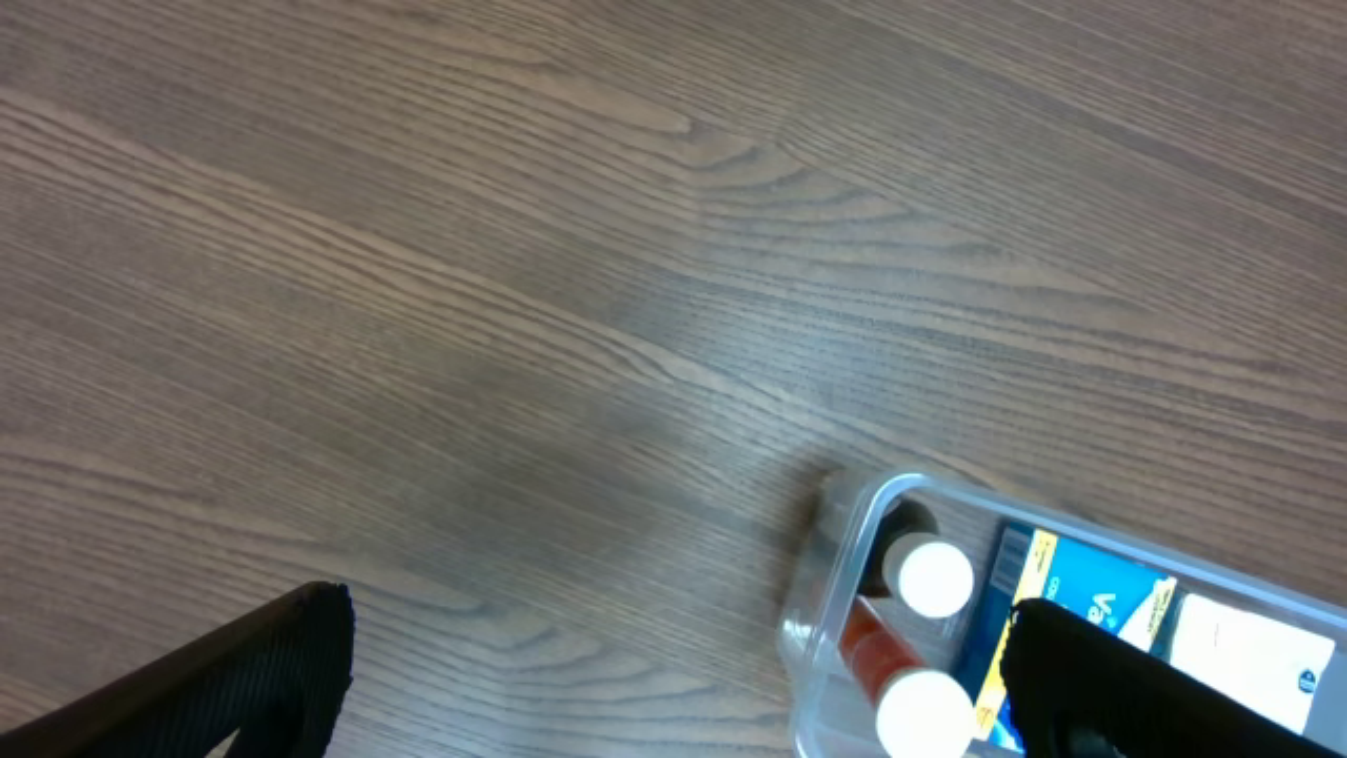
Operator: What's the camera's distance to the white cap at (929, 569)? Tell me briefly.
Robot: The white cap at (929, 569) sits about 261 millimetres away.
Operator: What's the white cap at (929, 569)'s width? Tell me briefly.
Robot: It measures about 35 millimetres.
